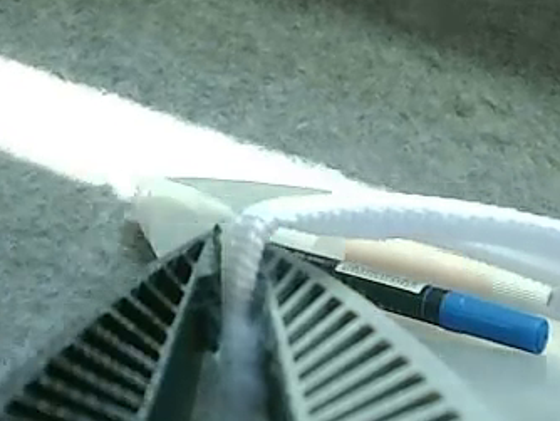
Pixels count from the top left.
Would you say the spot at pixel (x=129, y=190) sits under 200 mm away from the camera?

no

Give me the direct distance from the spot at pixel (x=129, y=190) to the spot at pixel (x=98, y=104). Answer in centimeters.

approx. 4.9 cm

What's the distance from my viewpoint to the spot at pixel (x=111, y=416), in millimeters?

approx. 93 mm

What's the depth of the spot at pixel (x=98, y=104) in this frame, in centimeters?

approx. 35.4 cm

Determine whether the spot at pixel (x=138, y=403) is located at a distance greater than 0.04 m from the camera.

yes

